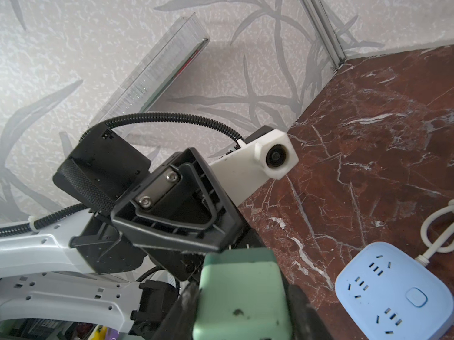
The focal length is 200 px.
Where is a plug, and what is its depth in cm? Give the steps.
Location: (398, 301)
Endpoints: (362, 331), (425, 269)
Size in the image = √((425 - 362)² + (331 - 269)²) = 88 px
Physical size ≈ 9.7 cm
Depth = focal length × physical size / size in the image = 200 × 9.7 / 88 = 22.0 cm
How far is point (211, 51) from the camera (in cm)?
56.8
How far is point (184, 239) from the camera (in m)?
0.097
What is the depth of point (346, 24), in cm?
58.1
